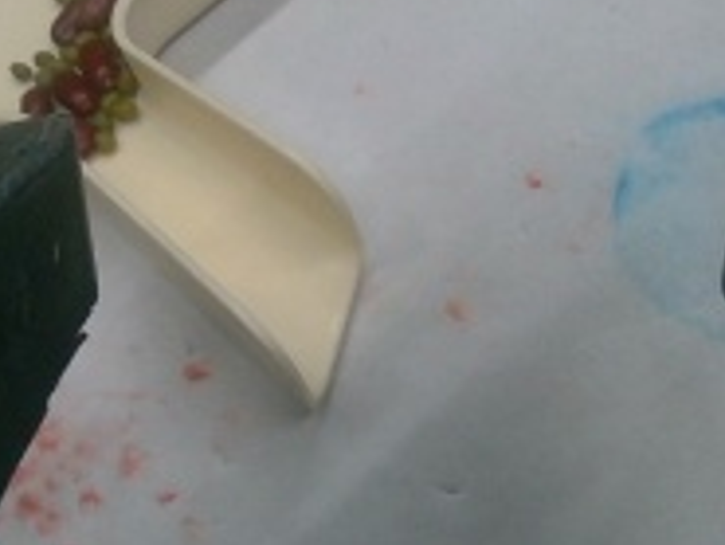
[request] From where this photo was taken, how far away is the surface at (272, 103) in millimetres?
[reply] 174
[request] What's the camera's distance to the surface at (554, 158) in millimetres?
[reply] 157
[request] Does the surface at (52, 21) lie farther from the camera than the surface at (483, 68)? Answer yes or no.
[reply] Yes
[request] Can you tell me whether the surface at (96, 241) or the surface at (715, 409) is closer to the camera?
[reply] surface at (715, 409)
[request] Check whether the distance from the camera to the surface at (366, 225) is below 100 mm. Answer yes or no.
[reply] No
